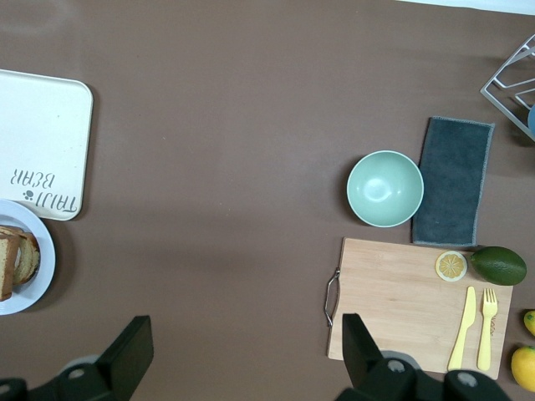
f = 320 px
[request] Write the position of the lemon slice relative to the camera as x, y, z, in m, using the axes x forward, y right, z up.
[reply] (0.599, 0.337, -0.122)
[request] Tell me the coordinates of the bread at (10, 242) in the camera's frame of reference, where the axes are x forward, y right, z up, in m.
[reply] (0.559, -0.452, -0.072)
